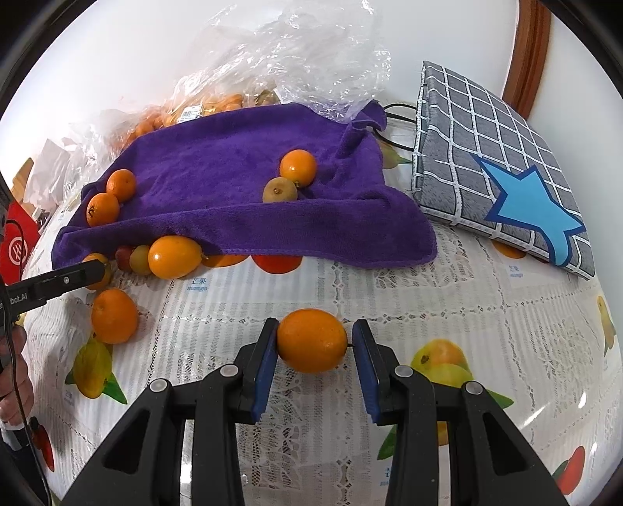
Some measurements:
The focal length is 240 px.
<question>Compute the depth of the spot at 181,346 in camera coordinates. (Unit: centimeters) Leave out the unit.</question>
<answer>13.1</answer>
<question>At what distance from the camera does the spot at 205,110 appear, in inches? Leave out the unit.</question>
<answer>12.0</answer>
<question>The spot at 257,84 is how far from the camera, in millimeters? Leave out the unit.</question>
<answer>293</answer>
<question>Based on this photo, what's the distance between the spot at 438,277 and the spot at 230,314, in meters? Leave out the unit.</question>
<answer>0.140</answer>
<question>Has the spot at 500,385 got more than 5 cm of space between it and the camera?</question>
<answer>yes</answer>
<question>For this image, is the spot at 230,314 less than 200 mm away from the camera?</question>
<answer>yes</answer>
